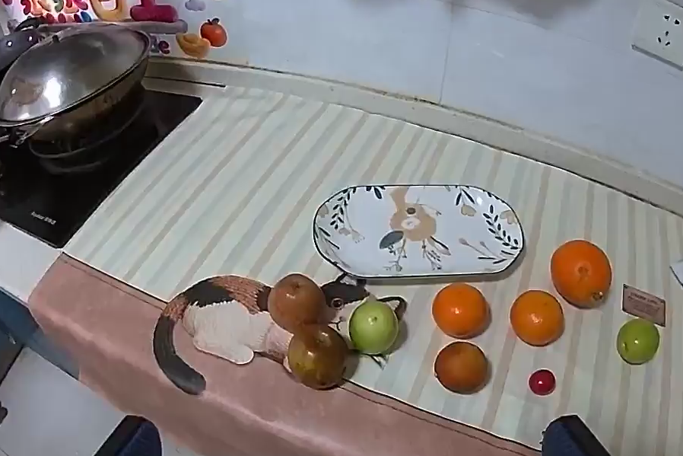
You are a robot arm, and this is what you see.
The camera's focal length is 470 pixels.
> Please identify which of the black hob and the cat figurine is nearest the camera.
The cat figurine.
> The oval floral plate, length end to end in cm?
Approximately 28.1 cm.
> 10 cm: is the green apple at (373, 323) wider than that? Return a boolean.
False
